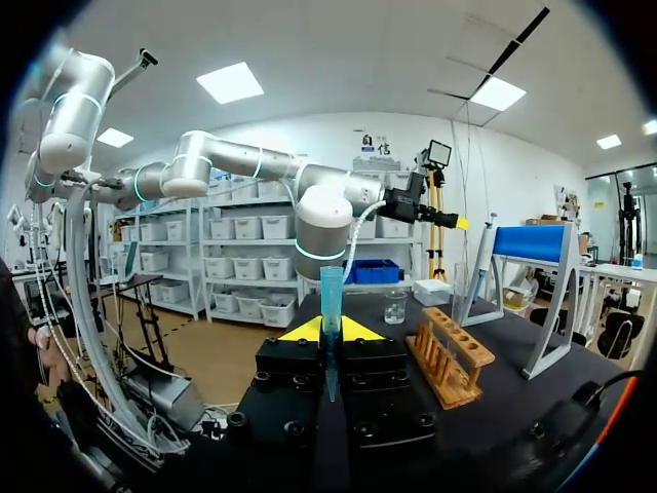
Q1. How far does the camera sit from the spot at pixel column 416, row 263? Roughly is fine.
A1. 2.4 m

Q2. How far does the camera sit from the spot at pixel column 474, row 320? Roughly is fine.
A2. 0.5 m

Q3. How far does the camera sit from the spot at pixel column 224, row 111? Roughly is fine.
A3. 2.2 m

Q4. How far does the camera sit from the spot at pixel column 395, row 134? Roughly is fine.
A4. 2.5 m

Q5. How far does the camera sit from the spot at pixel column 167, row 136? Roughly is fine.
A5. 2.4 m

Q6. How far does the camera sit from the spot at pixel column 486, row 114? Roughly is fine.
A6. 2.1 m

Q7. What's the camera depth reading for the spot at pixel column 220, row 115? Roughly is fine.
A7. 2.3 m

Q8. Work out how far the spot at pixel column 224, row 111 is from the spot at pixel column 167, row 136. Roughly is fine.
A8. 1.3 m

